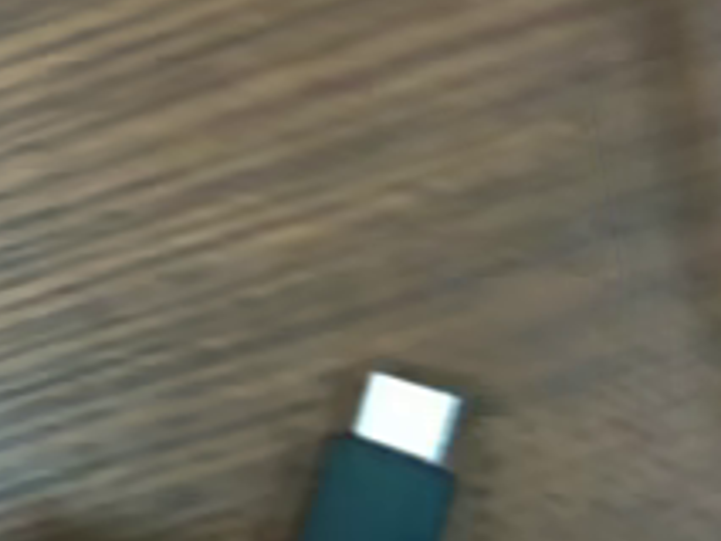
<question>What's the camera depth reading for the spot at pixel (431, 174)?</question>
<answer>10.8 cm.</answer>
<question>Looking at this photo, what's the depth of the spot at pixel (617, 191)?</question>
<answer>10.8 cm.</answer>
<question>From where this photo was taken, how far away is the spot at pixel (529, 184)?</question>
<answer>10.8 cm.</answer>
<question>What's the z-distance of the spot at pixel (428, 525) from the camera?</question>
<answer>10.0 cm.</answer>
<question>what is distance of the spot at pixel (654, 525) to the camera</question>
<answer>10.5 cm.</answer>
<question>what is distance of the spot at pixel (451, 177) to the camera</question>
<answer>10.8 cm.</answer>
